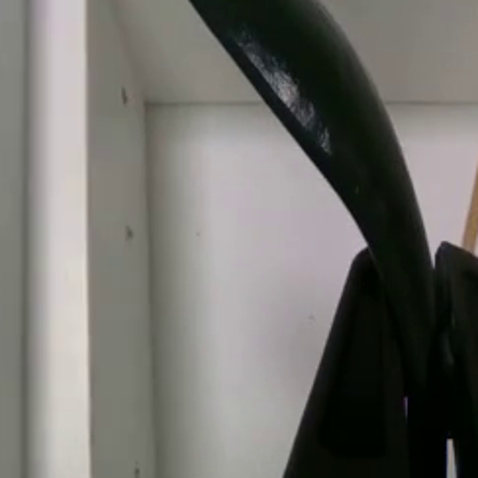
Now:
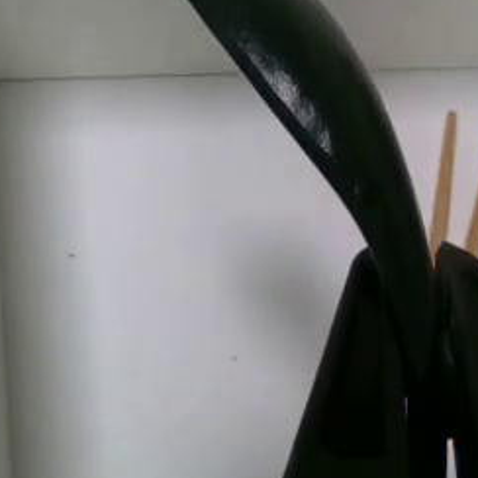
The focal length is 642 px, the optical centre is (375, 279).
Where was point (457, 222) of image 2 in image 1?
out of view
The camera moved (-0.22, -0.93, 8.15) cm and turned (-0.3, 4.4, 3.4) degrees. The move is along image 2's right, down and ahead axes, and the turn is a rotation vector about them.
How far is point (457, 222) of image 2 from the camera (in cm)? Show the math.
Same point in image 1: out of view, so can't triangulate
Estimated depth ≈ 27.2 cm
